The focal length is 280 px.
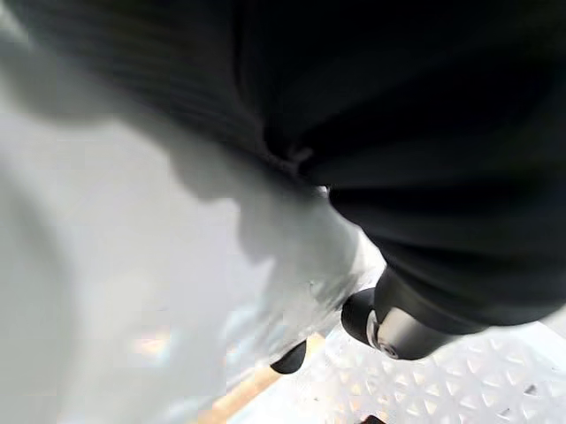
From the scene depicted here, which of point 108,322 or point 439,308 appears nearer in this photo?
point 108,322

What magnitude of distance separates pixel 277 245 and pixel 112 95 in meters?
0.054

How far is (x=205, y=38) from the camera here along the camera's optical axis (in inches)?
1.99

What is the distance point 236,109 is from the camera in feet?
0.215

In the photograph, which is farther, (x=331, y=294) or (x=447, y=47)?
(x=331, y=294)

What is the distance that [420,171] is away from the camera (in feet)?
0.185

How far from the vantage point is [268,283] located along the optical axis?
8.9 cm

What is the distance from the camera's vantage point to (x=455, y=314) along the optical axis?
78 millimetres

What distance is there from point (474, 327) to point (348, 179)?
0.057 metres

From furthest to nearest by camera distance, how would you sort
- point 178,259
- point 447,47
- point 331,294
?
1. point 331,294
2. point 178,259
3. point 447,47

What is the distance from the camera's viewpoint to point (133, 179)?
57mm

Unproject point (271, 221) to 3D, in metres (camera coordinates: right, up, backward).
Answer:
(-0.005, 0.002, -0.082)

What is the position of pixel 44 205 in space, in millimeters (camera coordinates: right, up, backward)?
(-42, 4, -48)

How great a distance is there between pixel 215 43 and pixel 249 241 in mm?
47

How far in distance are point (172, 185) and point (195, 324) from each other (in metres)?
0.037

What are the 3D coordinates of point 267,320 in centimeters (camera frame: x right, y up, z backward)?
(-0.8, -3.2, -9.6)

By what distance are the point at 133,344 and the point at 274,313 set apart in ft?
0.151

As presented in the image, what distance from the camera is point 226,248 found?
0.243ft

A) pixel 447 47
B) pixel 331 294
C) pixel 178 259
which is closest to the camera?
pixel 447 47

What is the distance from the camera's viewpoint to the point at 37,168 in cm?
4.7

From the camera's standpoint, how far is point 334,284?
0.388ft

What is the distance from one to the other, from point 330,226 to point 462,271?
0.157 ft
